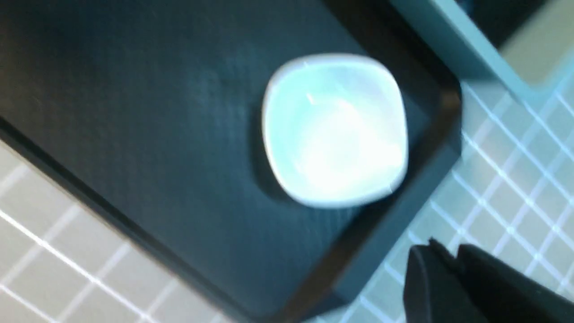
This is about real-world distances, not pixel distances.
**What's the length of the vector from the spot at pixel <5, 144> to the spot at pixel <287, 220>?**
0.222 m

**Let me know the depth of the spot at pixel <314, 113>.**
0.342 m

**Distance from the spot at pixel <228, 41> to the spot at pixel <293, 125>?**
0.091 m

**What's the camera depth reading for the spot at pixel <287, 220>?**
0.354 m

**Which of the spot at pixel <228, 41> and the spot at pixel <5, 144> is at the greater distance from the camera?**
The spot at pixel <228, 41>

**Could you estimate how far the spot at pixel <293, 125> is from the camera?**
0.337 m

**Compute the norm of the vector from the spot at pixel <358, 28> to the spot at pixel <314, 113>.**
0.102 m

